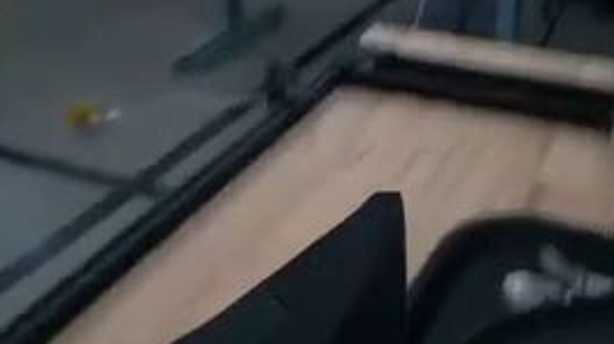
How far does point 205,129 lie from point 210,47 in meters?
0.744

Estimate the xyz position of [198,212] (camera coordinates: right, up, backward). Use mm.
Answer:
(-86, -32, -661)

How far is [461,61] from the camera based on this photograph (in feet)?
2.896

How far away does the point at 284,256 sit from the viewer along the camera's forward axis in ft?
1.978

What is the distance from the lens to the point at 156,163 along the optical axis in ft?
8.422

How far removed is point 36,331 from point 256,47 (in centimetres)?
292.4

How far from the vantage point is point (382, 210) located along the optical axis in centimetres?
9.8

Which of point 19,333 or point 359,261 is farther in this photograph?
point 19,333

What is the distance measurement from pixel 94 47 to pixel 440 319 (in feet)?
10.319

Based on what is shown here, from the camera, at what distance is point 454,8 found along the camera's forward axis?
3.240m

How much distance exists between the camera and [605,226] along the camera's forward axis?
609 millimetres

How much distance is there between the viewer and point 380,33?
3.236ft

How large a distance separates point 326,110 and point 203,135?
1944 mm

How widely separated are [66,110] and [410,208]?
248.2cm

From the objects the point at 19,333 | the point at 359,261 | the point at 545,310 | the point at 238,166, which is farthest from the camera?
the point at 238,166

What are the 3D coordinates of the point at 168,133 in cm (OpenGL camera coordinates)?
(-46.2, 13.8, -273.9)

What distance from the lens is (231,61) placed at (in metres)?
3.275

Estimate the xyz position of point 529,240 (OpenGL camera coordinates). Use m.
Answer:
(0.171, -0.054, -0.570)

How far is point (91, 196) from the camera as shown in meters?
2.423

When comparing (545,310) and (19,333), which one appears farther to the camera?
(19,333)

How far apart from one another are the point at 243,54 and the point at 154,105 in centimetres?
55.3

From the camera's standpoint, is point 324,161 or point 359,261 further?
point 324,161

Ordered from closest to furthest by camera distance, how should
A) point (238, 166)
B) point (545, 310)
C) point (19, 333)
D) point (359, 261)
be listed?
point (359, 261) < point (545, 310) < point (19, 333) < point (238, 166)
